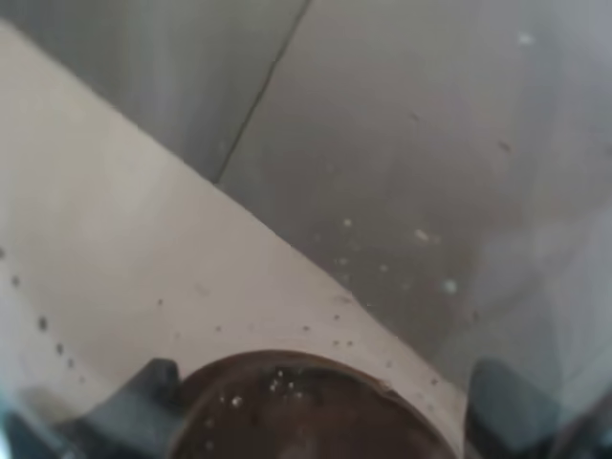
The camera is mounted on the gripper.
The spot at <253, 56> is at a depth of 522 mm.
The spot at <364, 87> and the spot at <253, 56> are 103 mm apart.
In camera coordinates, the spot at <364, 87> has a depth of 511 mm.
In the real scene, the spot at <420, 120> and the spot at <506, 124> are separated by 70 mm, point to point.
